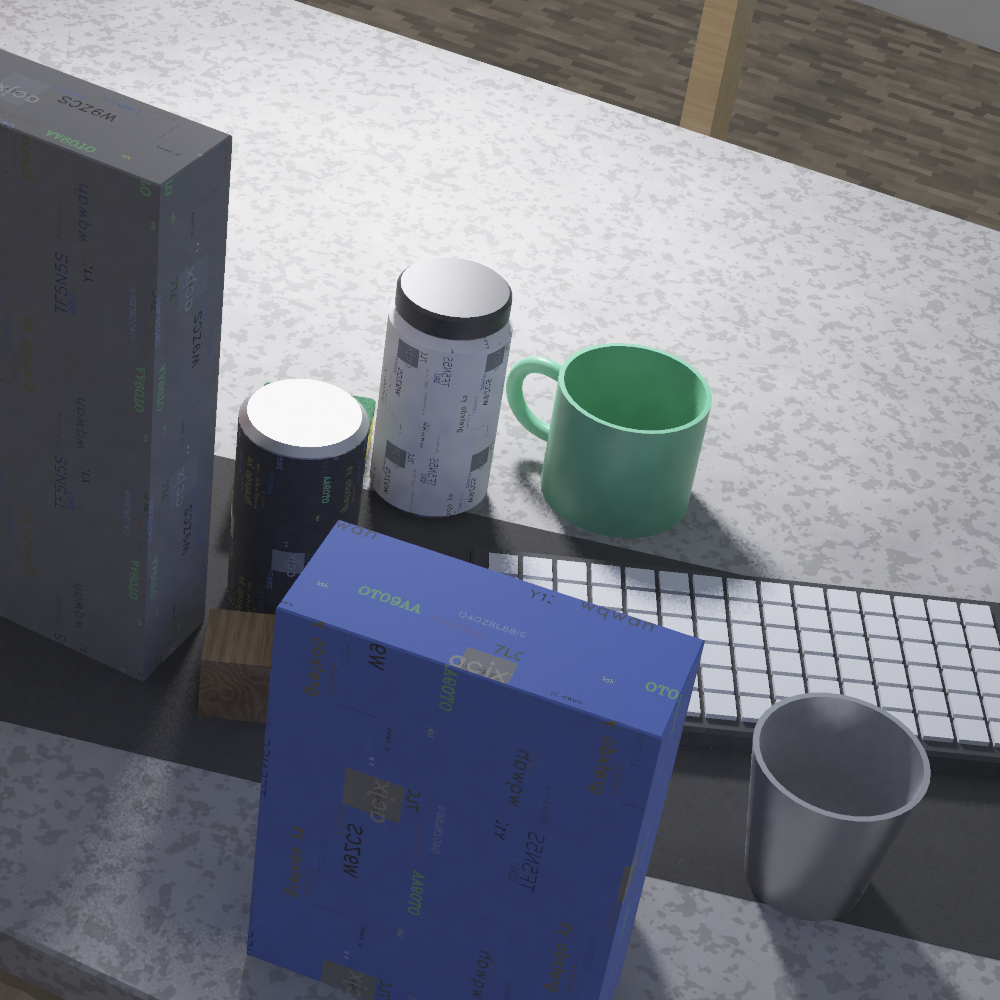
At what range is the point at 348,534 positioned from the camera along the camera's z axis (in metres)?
0.872

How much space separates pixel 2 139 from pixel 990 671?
0.586 m

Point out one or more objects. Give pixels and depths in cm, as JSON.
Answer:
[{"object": "box", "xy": [458, 778], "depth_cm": 85.0}, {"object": "mug", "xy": [609, 458], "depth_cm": 119.7}]

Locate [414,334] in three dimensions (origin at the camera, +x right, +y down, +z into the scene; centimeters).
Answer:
(-4.6, -8.9, 114.9)

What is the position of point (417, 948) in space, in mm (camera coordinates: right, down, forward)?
(-35, 192, 916)

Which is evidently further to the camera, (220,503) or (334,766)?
(220,503)

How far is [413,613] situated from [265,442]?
0.805 ft

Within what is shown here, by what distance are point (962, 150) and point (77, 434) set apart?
8.798 feet

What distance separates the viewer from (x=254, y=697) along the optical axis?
106.4 cm

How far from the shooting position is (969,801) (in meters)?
1.096

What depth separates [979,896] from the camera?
41.12 inches

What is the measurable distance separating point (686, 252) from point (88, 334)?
0.614 metres

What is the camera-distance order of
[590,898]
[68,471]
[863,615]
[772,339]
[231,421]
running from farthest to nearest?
[772,339]
[231,421]
[863,615]
[68,471]
[590,898]

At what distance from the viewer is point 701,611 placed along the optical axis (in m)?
1.161

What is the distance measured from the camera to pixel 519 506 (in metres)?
1.241

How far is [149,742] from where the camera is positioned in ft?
3.457

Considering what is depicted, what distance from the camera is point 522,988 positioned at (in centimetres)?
90.8

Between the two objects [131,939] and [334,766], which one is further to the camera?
[131,939]
